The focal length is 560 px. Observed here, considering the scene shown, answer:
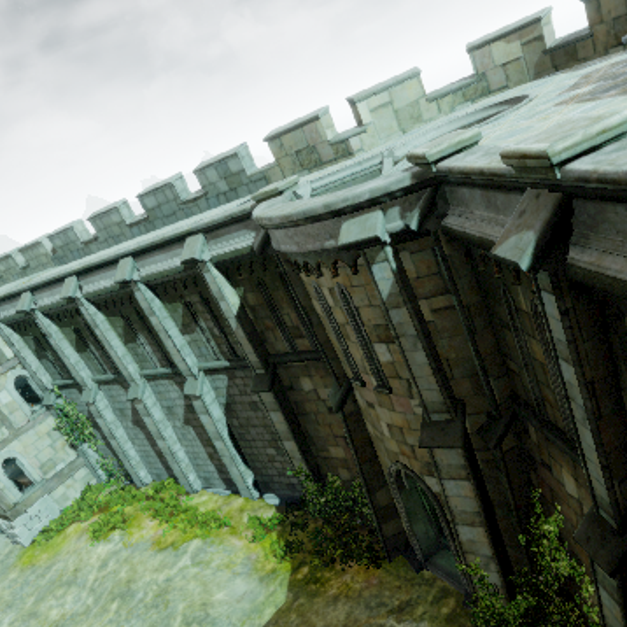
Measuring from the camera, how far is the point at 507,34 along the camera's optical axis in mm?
15781

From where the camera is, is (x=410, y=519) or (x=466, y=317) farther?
(x=410, y=519)

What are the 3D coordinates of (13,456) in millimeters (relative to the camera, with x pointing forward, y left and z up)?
(26695, 13632, -6692)

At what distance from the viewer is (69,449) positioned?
28.6m

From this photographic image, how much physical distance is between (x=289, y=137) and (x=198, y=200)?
507 cm

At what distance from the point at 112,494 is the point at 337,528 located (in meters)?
12.9

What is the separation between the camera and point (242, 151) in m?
19.7

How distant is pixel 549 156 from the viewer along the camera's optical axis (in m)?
5.12

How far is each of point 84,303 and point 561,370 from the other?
748 inches

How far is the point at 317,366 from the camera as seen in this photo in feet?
55.8

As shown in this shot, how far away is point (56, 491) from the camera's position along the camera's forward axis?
2763 cm

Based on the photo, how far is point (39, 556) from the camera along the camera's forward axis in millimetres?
25029

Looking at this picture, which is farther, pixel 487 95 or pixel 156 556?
pixel 156 556

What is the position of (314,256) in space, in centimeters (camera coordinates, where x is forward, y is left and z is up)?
(1141, -7, 108)

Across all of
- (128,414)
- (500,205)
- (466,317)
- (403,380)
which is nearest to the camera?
(500,205)

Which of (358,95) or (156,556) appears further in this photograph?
(156,556)

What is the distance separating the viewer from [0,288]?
3175cm

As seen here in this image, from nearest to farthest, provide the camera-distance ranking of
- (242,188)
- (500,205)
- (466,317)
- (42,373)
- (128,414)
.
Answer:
(500,205) < (466,317) < (242,188) < (128,414) < (42,373)

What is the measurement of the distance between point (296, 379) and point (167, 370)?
6.14 meters

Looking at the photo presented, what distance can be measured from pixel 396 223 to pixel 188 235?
9120 millimetres

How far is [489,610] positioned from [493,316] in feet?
21.6

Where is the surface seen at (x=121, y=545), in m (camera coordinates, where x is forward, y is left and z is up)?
(22.26, 7.55, -9.30)

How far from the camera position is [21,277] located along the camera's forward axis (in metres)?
31.8
